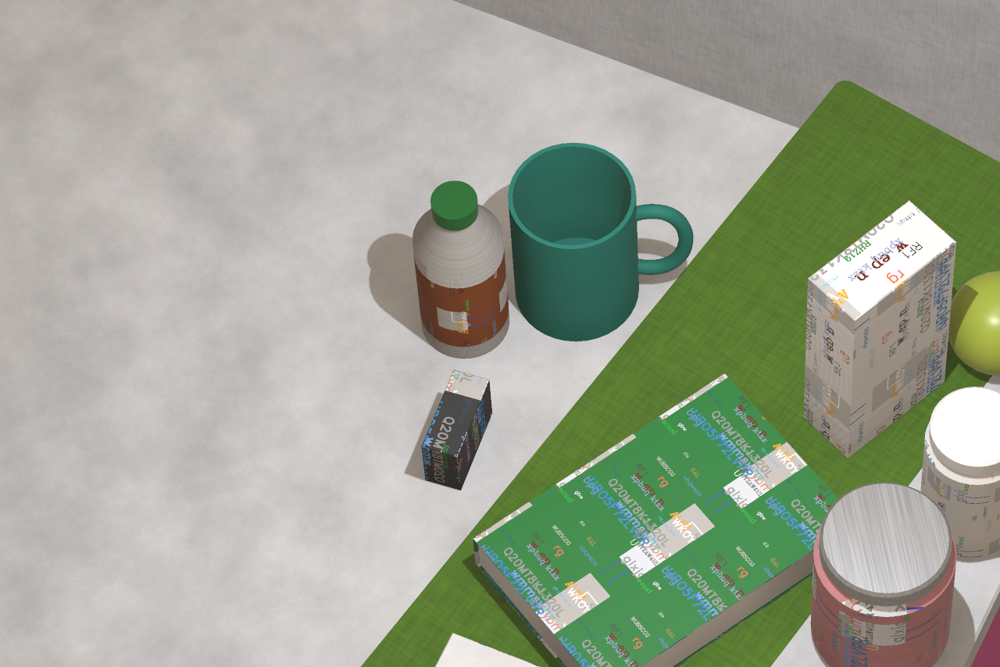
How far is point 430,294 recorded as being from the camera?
2.75 metres

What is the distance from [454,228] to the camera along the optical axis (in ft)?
8.87

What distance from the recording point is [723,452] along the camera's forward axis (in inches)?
107.22

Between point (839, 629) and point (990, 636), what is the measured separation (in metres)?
0.89

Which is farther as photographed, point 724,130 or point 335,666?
point 724,130

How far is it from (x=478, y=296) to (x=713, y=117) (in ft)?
0.84

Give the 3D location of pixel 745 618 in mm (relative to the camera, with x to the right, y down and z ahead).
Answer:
(156, 181, 2696)

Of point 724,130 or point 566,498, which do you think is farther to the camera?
point 724,130

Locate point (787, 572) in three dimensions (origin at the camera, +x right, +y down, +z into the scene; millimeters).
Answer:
(182, 151, 2686)

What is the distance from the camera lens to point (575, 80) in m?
2.93

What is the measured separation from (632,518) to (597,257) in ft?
0.56

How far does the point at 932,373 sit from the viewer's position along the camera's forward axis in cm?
275.8

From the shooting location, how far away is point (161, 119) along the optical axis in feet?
9.59

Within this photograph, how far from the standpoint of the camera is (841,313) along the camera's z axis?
2622 millimetres

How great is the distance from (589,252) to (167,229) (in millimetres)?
321

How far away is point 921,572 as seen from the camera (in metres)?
2.58
